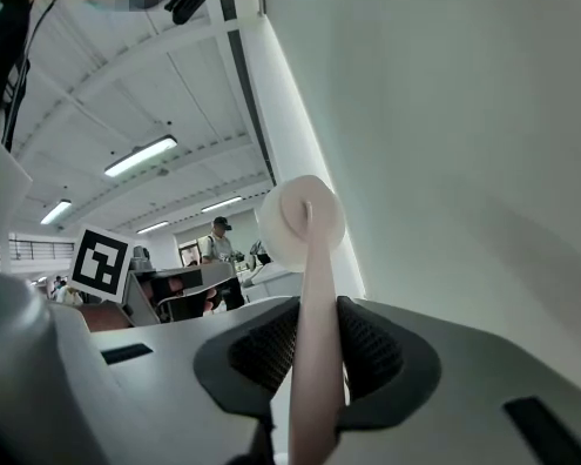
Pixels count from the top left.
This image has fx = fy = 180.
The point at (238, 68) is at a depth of 1389 mm.
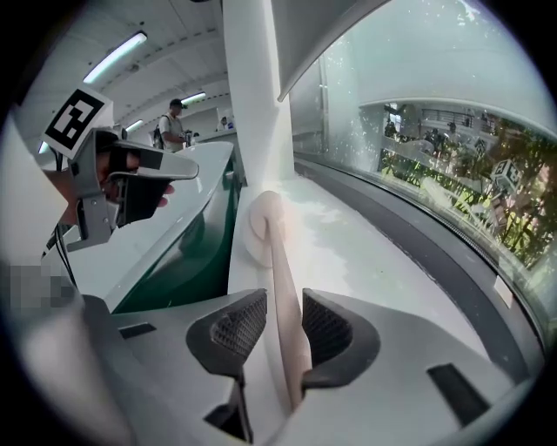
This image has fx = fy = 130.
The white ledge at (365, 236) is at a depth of 222 mm.
